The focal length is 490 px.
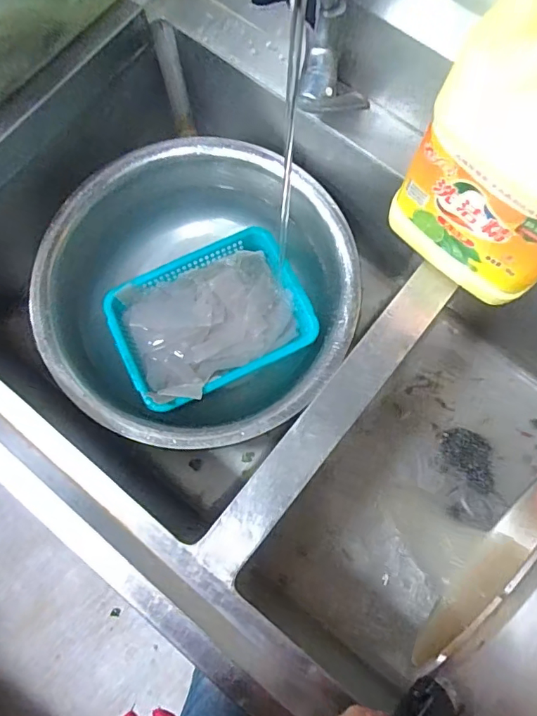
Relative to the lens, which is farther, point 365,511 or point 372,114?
point 365,511

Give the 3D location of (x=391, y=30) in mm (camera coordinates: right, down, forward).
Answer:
(144, -384, 570)

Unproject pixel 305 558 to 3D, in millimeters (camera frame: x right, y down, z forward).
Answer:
(57, 307, 746)

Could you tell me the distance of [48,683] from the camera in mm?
1227

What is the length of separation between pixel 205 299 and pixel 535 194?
50.8 centimetres

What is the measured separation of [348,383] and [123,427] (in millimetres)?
310

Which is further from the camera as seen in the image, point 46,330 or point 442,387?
point 442,387

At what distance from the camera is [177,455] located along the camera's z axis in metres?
0.776

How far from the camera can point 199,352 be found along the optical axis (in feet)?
2.556

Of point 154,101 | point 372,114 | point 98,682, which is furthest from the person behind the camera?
point 98,682

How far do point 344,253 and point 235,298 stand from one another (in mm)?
193

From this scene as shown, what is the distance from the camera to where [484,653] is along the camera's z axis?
14.86 inches

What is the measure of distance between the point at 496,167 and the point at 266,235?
1.425ft

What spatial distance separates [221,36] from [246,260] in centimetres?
31.7

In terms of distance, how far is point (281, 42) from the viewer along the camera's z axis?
687mm

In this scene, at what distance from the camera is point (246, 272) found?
797mm

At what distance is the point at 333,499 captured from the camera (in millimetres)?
767

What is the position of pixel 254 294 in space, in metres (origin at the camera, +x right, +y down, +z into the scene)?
(-0.022, -0.104, 0.793)

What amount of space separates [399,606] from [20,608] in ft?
3.482

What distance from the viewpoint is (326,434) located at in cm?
55.2

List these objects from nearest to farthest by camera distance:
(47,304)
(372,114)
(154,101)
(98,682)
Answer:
1. (372,114)
2. (47,304)
3. (154,101)
4. (98,682)

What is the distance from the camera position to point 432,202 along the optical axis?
1.684 ft

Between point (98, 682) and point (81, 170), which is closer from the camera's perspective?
point (81, 170)
